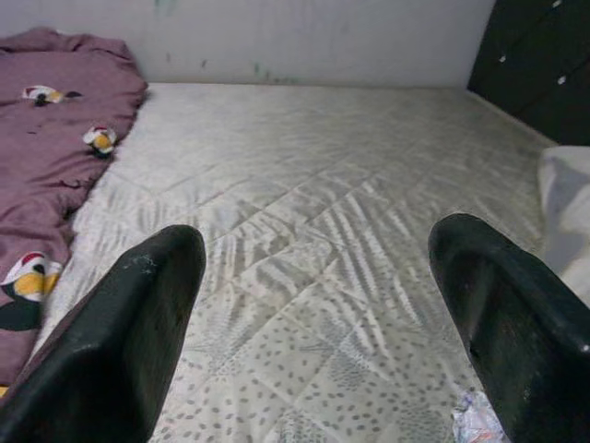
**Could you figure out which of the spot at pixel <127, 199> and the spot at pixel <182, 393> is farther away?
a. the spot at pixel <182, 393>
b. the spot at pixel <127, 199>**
b

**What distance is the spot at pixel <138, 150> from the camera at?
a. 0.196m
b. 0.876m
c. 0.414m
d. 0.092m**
b

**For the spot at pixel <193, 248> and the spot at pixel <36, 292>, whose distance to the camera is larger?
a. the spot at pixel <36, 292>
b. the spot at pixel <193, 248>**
a

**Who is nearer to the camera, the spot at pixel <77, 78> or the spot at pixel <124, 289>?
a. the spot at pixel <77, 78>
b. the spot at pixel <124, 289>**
b

